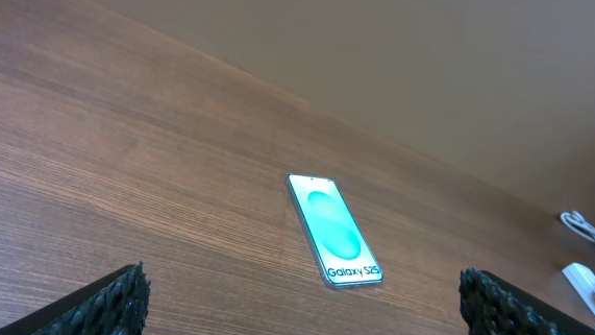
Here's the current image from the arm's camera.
Need the farther of the phone and pixel (382, 221) from the camera. Answer: pixel (382, 221)
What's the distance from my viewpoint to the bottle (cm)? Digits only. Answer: Not in view.
Give me the range from the camera to pixel (48, 259). (in cm) Digits only. Answer: 22.5
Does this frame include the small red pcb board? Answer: No.
